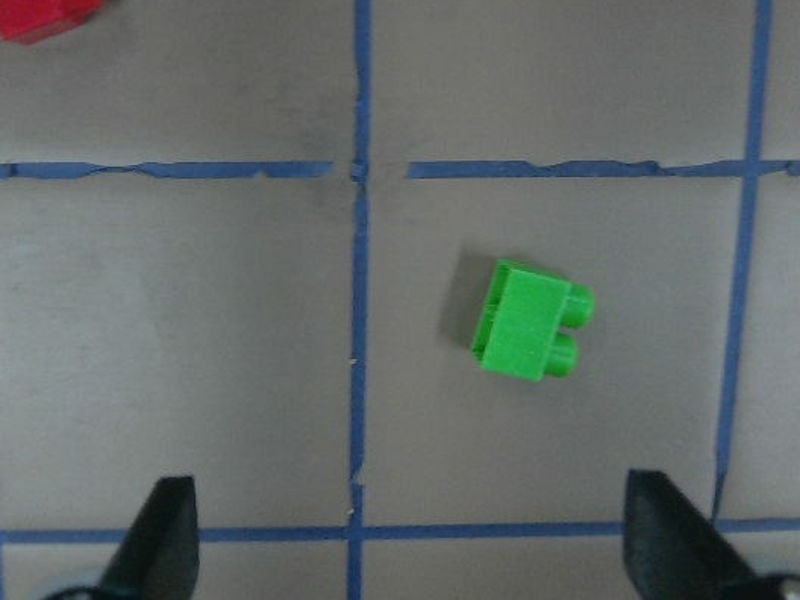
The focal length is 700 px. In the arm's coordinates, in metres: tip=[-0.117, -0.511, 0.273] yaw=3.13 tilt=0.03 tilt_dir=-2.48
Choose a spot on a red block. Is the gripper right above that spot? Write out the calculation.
Red block: pixel (37, 2)
Where the gripper would land: (366, 286)
Error right in the picture ≈ -0.175 m
Error up in the picture ≈ 0.166 m
Picture right, in the arm's axes = (cos(yaw), sin(yaw)) = (cos(3.13), sin(3.13)) = (-1.000, 0.012)
Picture up, in the arm's axes = (-sin(yaw), cos(yaw)) = (-0.012, -1.000)
Move = error right × picture right + error up × picture up = -0.175 × (-1.000, 0.012) + 0.166 × (-0.012, -1.000) = (0.173, -0.168) m
Target = tip + move = (-0.117, -0.511) + (0.173, -0.168) = (0.056, -0.679) m
Distance to move = √(0.173² + (-0.168)²) = 0.241 m
Lined up (within 0.02 m)? 0.241 ≥ 0.02, so no
